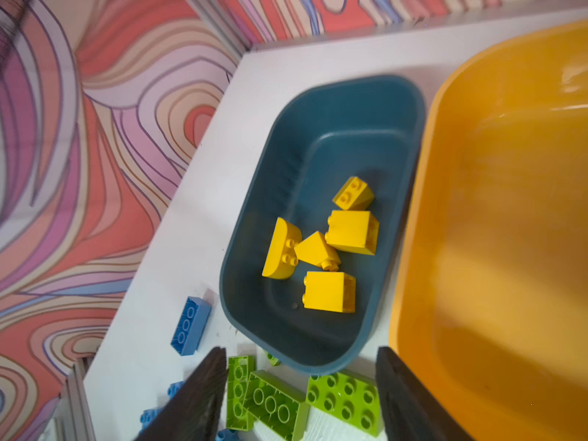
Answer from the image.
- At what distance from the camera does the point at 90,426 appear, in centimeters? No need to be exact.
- 43 centimeters
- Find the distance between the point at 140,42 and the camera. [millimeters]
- 449 millimeters
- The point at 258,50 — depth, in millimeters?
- 530 millimeters
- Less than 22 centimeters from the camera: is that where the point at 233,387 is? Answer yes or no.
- no
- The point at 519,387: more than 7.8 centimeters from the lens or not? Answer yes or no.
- yes
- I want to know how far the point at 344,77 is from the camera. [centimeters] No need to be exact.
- 34 centimeters
